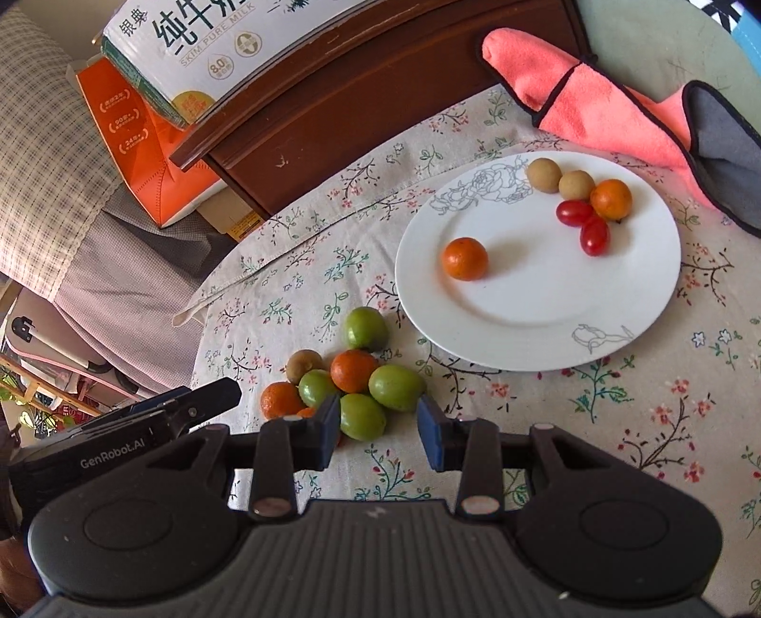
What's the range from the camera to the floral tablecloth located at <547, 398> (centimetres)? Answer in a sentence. The floral tablecloth located at <547, 398> lies at roughly 16.9 cm from the camera.
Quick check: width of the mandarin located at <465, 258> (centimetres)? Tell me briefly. The mandarin located at <465, 258> is roughly 3.2 cm across.
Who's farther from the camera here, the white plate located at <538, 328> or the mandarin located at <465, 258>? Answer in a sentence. For the white plate located at <538, 328> versus the mandarin located at <465, 258>, the deeper object is the mandarin.
